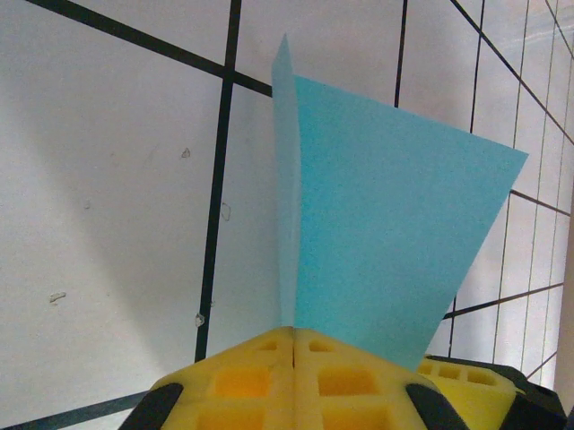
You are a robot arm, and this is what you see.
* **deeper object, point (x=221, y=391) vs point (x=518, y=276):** Point (x=518, y=276).
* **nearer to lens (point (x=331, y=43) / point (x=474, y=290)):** Point (x=331, y=43).
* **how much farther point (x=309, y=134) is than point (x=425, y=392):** 70 millimetres.
